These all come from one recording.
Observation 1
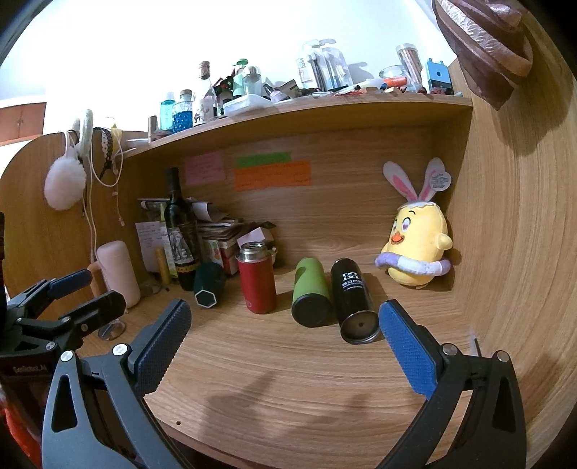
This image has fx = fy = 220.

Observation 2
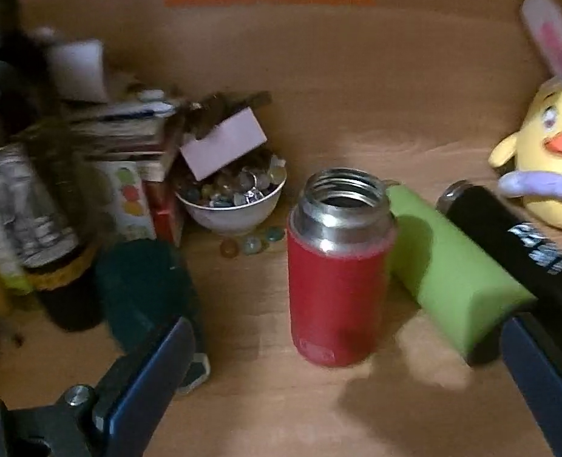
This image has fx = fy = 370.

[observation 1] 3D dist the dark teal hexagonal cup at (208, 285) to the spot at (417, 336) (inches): 16.3
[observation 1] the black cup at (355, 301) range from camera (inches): 12.0
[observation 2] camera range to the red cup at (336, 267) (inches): 7.3
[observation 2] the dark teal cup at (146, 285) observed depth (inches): 9.0
